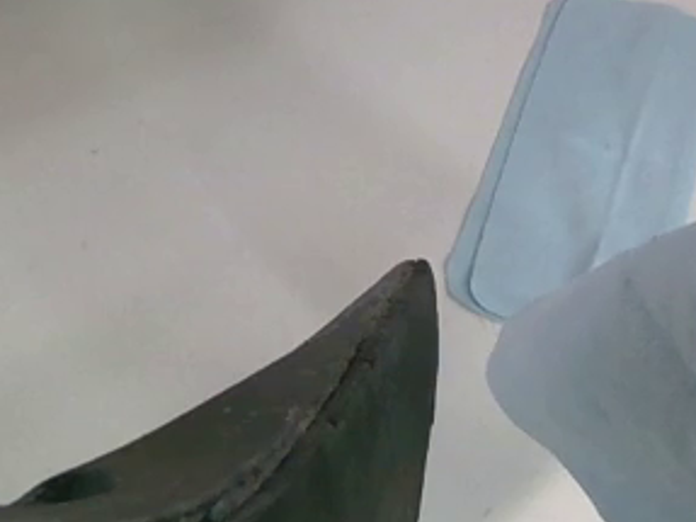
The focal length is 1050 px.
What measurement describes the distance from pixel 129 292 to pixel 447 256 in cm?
9.4

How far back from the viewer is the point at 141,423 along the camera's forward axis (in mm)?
318

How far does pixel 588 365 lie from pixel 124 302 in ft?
0.618

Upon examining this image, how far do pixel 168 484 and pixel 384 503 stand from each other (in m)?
0.040

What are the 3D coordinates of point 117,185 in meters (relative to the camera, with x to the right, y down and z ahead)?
(-0.069, -0.024, 0.351)

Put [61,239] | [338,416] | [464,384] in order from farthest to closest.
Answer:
[61,239] > [464,384] > [338,416]

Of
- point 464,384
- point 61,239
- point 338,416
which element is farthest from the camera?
point 61,239

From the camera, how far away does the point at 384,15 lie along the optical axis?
375 mm

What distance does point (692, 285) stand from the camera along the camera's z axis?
140 millimetres

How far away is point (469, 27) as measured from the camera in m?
0.371

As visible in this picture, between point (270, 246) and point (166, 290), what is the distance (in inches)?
1.27

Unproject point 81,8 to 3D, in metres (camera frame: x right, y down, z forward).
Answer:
(-0.088, -0.087, 0.380)

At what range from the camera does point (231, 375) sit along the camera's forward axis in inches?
12.69

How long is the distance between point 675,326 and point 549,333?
4.4cm

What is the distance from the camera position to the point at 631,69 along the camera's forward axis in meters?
0.360

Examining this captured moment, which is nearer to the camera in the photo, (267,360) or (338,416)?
(338,416)

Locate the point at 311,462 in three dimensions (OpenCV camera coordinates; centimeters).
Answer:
(-0.2, 1.6, 8.7)

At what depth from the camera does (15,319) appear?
1.094 feet

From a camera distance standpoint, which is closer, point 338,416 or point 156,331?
point 338,416

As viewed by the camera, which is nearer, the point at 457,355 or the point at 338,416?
the point at 338,416

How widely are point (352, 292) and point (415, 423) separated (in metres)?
0.200

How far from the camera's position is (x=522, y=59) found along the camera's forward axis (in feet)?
1.195

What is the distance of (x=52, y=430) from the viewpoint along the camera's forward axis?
1.044ft
